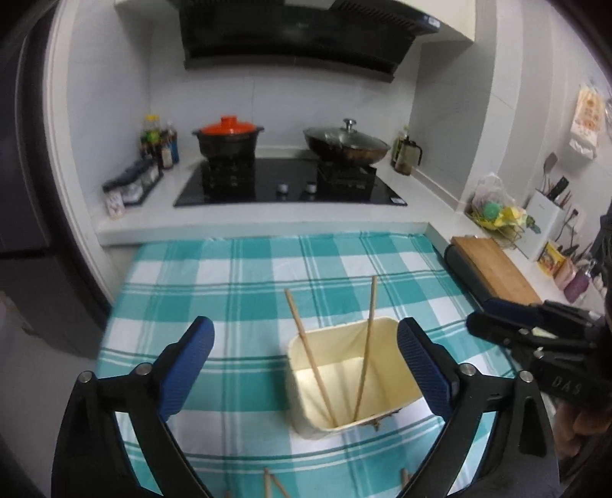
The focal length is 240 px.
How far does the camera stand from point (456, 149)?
0.724 metres

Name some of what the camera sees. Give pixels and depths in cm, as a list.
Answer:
- cream rectangular plastic container [386, 398]: 31.6 cm
- black hob [291, 188]: 73.0 cm
- orange lid [228, 128]: 64.3 cm

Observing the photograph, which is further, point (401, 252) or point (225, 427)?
point (401, 252)

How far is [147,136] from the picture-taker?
0.689 metres

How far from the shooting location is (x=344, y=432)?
0.274 meters

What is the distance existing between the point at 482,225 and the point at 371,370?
2.336 feet

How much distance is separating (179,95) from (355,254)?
3.150ft

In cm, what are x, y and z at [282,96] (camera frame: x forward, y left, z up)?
(85.2, 9.1, 67.3)

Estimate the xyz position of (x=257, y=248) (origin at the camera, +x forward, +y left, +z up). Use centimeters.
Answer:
(57.5, 11.3, 1.3)

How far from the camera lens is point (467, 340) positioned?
40.4 cm

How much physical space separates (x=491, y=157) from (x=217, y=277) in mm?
1014

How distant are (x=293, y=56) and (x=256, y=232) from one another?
0.715 meters

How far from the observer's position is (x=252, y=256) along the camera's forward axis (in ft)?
1.808

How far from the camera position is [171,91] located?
28.24 inches

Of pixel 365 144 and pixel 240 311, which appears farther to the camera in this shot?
pixel 365 144

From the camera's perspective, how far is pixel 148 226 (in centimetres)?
52.2

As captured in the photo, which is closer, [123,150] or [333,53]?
[123,150]

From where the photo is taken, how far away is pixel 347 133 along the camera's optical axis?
738 millimetres
